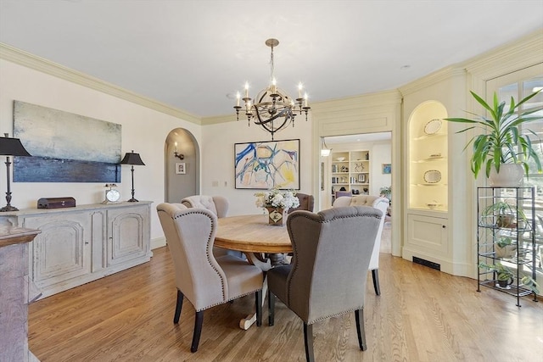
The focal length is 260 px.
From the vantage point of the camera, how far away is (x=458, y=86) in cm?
317

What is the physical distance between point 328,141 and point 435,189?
4664 mm

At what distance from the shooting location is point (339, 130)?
4.35 m

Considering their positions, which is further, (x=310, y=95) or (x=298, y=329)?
(x=310, y=95)

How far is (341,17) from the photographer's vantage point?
84.7 inches

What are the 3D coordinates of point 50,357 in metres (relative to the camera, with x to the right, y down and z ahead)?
(-1.45, 1.15, 1.71)

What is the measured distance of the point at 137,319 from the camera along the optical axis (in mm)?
2186

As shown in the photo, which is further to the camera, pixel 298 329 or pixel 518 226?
pixel 518 226

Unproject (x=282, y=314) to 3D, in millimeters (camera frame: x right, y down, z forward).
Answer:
(92, 1159, 2271)

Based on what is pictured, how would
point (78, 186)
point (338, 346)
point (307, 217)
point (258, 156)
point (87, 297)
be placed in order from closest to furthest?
point (307, 217) < point (338, 346) < point (87, 297) < point (78, 186) < point (258, 156)

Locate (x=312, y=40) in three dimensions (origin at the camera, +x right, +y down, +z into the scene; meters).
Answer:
(0.39, -1.34, 2.49)

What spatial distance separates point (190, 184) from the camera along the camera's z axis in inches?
221

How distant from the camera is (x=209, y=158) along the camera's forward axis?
5.37 meters

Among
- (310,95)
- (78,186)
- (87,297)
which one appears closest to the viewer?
(87,297)

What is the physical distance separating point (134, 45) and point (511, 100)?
3749mm

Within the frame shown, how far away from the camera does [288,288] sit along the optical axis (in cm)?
174

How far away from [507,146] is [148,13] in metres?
3.47

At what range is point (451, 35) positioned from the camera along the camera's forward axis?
8.04ft

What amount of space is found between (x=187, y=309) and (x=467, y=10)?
3.45 metres

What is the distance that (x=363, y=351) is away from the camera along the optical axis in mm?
1767

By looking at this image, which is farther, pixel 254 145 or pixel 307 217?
pixel 254 145

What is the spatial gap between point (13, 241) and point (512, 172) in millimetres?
3493

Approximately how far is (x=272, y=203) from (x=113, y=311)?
5.62 feet
